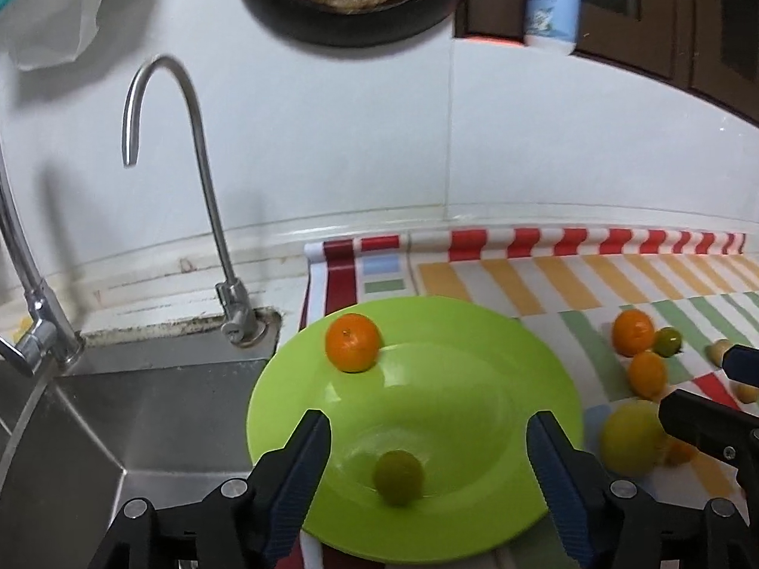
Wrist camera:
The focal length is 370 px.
[INFO] line length the orange @ (351, 342) to the lime-green plate @ (450, 388): 8 centimetres
[INFO] the yellow apple camera range: 18 centimetres
[INFO] the small green fruit or the orange farther away: the orange
